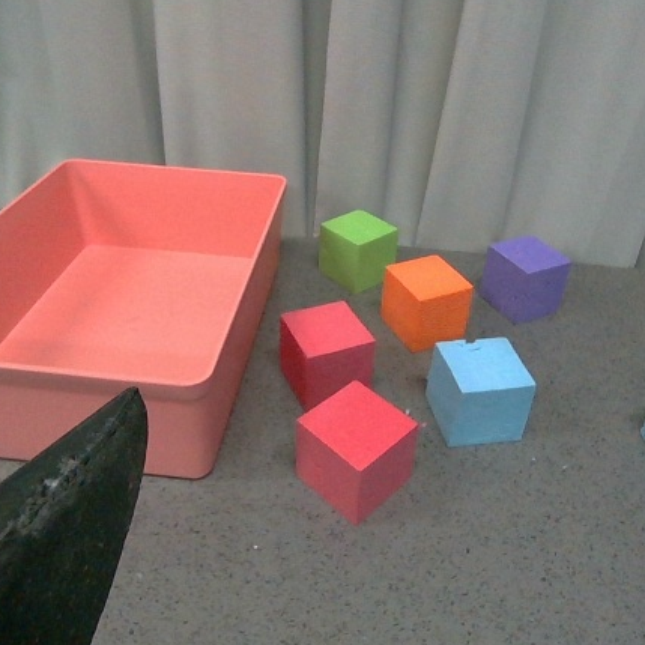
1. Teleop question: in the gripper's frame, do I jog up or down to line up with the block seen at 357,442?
down
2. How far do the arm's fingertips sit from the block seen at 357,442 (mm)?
298
